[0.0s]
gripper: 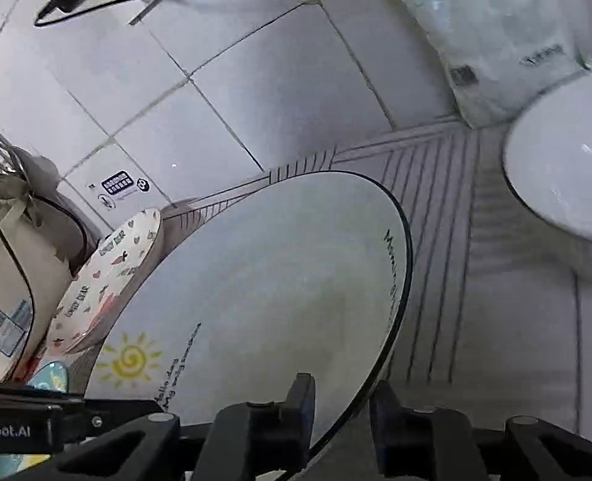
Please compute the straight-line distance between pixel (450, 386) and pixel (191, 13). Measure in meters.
Roughly 0.339m.
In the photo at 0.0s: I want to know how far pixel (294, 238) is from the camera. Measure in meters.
Roughly 0.210m.
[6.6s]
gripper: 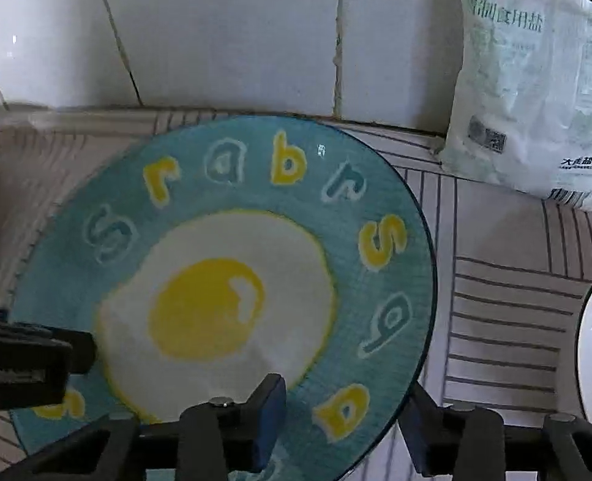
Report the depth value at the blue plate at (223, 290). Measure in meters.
Roughly 0.212m.
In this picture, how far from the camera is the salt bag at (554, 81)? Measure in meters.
Roughly 0.176m.
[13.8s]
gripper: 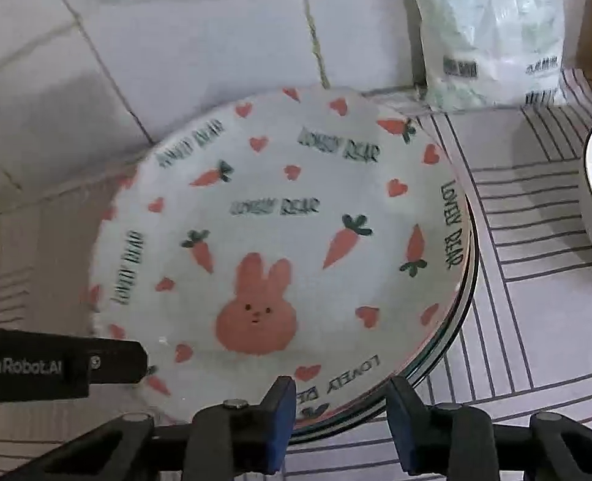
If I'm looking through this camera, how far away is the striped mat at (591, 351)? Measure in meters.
Roughly 0.185m.
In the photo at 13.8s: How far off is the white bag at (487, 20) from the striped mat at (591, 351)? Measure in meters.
Roughly 0.188m.
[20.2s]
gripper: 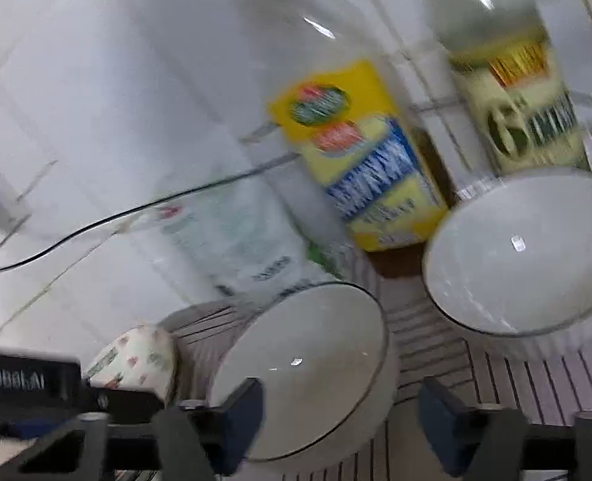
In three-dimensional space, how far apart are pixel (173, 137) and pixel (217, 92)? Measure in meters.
Roughly 0.054m.
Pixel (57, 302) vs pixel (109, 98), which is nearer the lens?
Pixel (109, 98).
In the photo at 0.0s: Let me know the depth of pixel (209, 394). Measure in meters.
Roughly 0.193m.
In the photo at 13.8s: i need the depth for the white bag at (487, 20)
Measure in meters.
Roughly 0.222m.
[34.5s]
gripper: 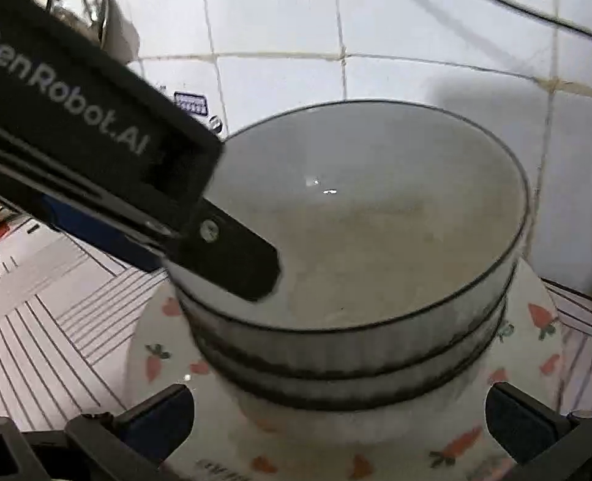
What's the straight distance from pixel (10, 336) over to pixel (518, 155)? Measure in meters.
Roughly 0.394m.
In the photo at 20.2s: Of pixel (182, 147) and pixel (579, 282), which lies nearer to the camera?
Pixel (579, 282).
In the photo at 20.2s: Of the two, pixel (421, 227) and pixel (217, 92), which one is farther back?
Pixel (217, 92).
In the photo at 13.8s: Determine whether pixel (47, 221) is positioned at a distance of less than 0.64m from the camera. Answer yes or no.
Yes.
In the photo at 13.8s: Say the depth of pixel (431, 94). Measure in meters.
Roughly 0.286m.
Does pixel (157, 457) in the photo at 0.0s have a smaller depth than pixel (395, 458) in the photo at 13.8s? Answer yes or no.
Yes.
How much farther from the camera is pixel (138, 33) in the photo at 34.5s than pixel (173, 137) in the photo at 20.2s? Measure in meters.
0.152m.
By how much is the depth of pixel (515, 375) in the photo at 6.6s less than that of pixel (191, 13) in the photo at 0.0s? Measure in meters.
0.156m.
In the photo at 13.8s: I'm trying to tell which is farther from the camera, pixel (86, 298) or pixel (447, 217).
Pixel (86, 298).
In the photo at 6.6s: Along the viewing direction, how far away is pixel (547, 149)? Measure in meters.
Roughly 0.196m.
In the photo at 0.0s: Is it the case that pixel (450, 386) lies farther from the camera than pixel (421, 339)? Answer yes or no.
No.
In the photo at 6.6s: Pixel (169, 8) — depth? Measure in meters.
Roughly 0.244m.
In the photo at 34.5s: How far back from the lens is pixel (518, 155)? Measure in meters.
Roughly 0.268m.
